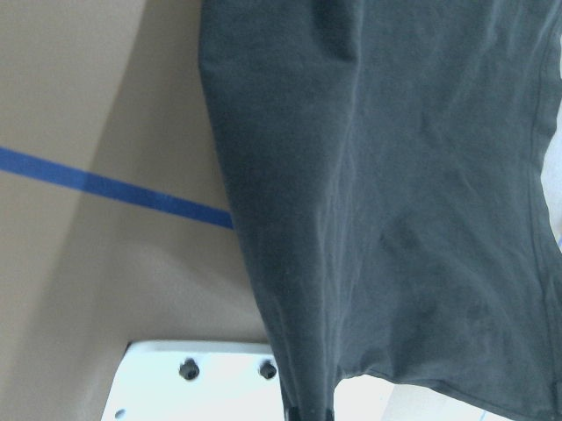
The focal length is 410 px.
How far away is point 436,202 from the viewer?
1.017 ft

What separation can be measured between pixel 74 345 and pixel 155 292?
0.161ft

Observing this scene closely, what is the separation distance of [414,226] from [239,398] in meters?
0.173

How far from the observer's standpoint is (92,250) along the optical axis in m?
0.210

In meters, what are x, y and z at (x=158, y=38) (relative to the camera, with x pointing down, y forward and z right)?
(-0.084, 0.197, -0.059)

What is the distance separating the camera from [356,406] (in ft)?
1.113

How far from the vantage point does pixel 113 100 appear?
0.640 ft

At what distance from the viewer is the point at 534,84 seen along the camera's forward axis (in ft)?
1.169

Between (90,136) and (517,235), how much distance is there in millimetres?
347

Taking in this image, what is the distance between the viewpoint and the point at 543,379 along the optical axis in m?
0.382

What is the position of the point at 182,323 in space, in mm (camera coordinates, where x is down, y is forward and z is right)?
(67, 249, -61)

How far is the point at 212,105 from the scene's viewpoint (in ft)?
0.663

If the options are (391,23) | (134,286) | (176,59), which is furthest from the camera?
(391,23)

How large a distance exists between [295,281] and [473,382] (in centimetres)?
24.5

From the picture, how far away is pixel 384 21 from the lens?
0.252m

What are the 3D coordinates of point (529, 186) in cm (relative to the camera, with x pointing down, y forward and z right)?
(-2.5, 37.8, 23.1)

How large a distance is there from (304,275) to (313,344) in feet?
0.089

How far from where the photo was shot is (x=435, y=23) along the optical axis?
27.9cm

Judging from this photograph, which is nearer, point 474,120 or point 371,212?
point 371,212

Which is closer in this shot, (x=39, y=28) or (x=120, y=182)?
(x=39, y=28)

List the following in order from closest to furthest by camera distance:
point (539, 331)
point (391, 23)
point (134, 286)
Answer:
point (134, 286), point (391, 23), point (539, 331)

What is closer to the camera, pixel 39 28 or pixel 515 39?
pixel 39 28

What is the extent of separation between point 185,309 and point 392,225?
0.501 ft
